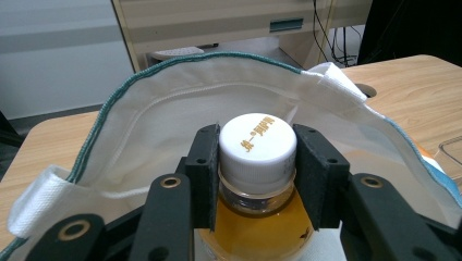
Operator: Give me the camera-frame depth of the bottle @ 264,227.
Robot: about 83 mm
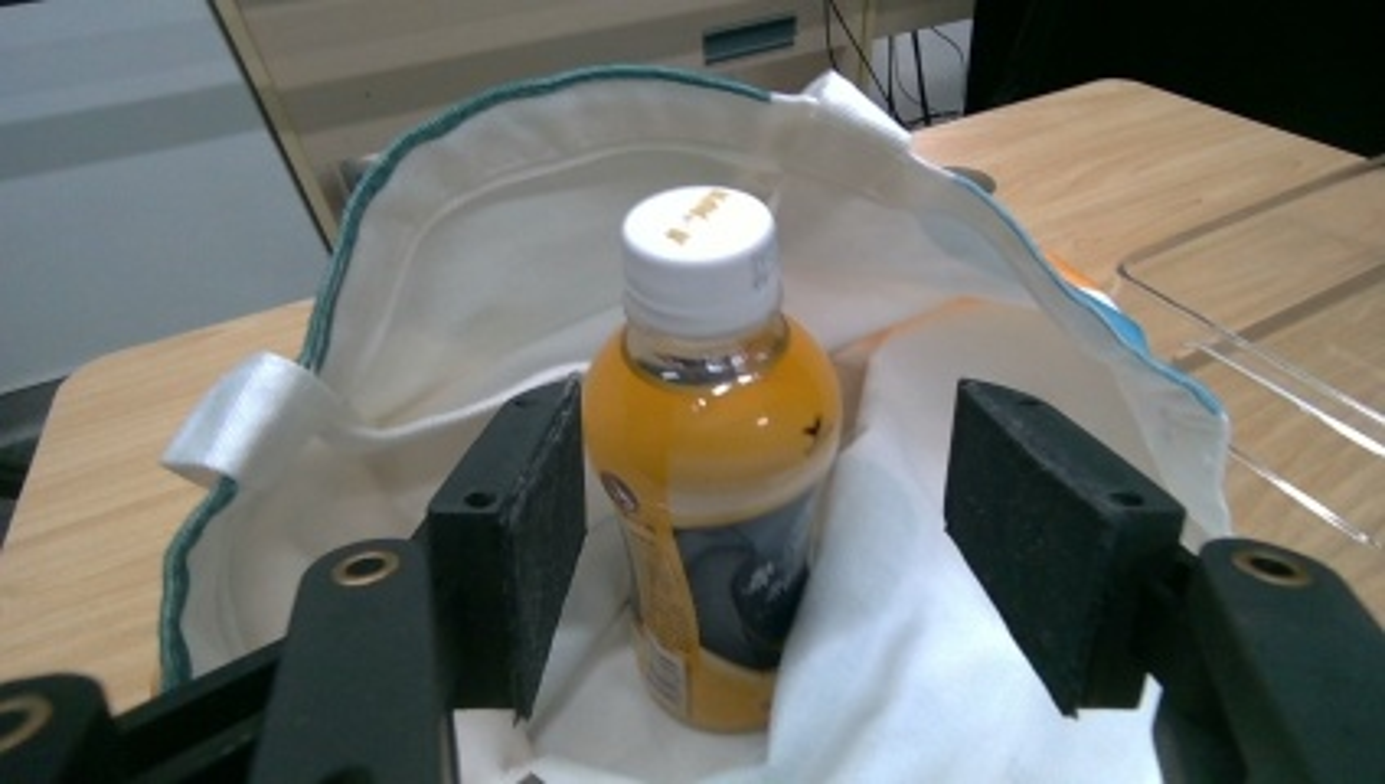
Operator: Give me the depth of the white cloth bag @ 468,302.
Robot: about 208 mm
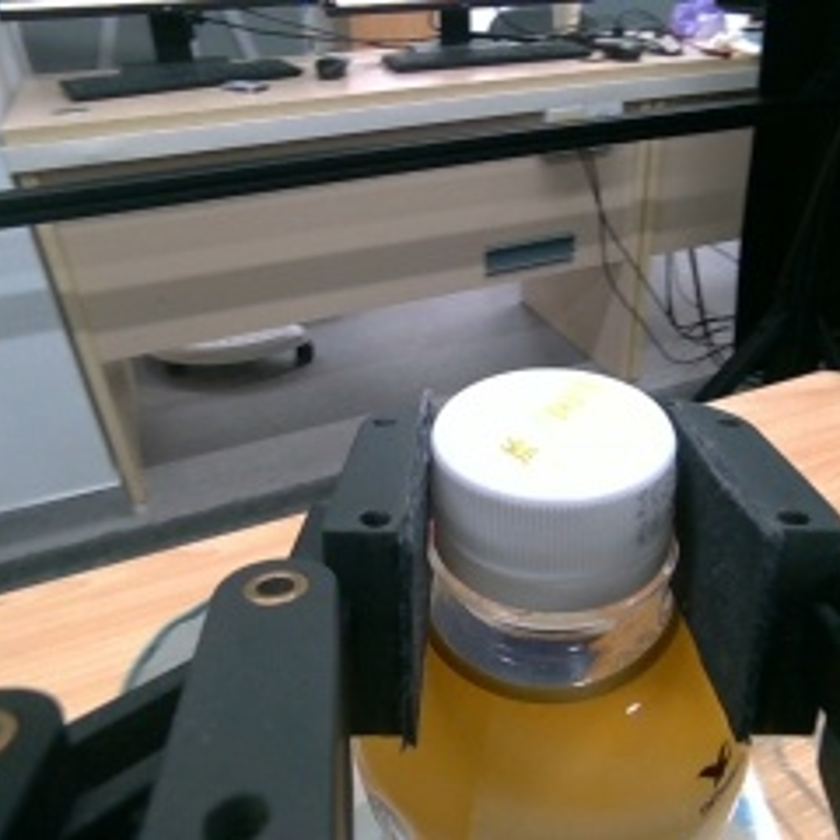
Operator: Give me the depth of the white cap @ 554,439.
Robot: about 86 mm
